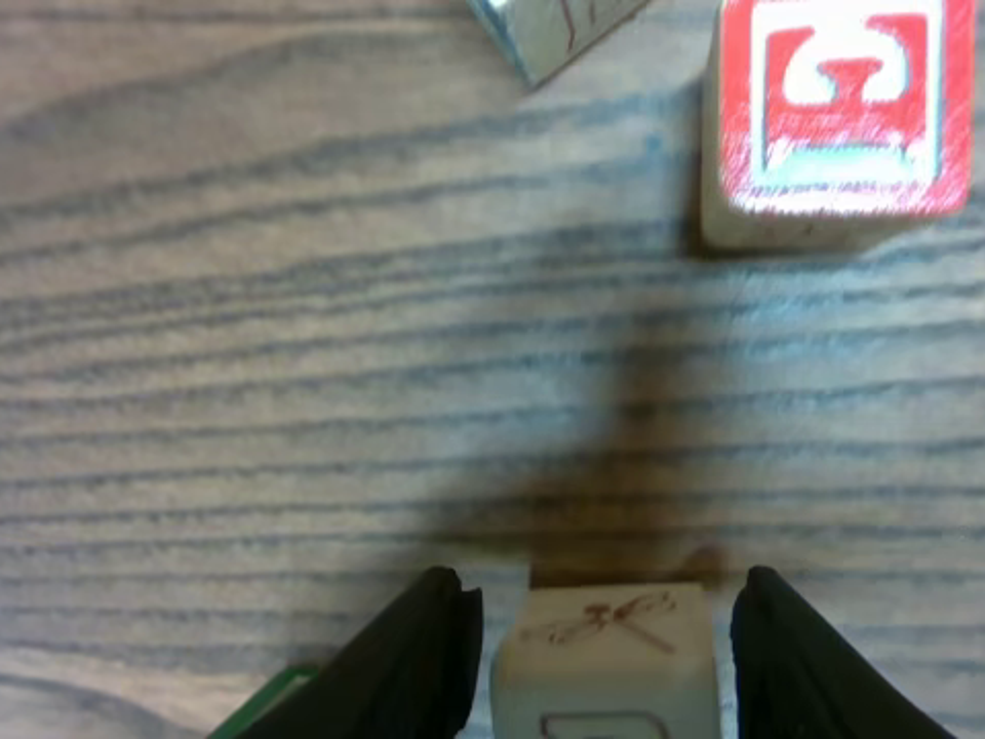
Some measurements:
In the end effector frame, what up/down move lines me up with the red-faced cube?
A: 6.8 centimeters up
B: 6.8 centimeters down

A

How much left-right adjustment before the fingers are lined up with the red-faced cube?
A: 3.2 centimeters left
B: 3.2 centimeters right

B

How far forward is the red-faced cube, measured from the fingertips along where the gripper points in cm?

1.7 centimeters

